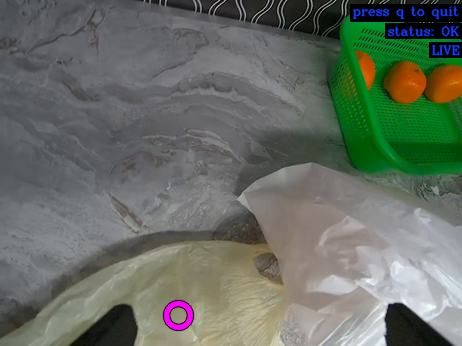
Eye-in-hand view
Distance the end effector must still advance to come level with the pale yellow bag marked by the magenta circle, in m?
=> 0.106 m
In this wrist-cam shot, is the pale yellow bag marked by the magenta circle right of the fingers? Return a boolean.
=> false
